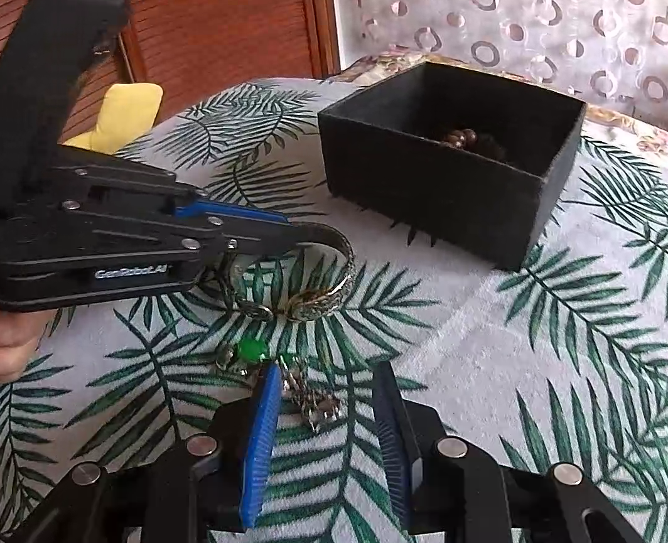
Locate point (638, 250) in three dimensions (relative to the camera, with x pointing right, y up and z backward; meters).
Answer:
(0.182, 0.013, -0.178)

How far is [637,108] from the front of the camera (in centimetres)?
135.8

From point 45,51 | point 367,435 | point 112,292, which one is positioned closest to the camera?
point 45,51

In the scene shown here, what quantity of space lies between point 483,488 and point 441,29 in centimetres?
221.4

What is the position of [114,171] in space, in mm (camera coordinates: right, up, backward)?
(-102, 47, -156)

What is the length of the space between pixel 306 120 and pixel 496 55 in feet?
6.163

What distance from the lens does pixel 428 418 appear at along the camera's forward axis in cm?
9.0

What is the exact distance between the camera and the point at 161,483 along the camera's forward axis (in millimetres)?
59

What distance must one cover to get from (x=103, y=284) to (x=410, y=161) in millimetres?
144

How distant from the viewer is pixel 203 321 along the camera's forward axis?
178 millimetres

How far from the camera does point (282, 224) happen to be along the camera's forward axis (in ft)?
0.612

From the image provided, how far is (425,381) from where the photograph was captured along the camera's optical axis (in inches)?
5.70

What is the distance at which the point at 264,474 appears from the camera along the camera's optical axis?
0.076m

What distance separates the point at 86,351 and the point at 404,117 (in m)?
0.254

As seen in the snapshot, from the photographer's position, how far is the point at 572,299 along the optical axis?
162 mm

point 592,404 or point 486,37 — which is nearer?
point 592,404

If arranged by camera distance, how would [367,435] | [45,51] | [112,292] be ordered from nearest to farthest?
1. [45,51]
2. [112,292]
3. [367,435]

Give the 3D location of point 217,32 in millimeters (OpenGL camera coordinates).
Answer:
(-318, 662, -889)

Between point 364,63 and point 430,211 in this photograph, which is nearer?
point 430,211

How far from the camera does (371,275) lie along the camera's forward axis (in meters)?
0.188

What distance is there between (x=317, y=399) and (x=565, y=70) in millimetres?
2077

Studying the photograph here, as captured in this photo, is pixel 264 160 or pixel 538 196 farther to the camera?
pixel 264 160

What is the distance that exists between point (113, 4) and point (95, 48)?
0.017 meters
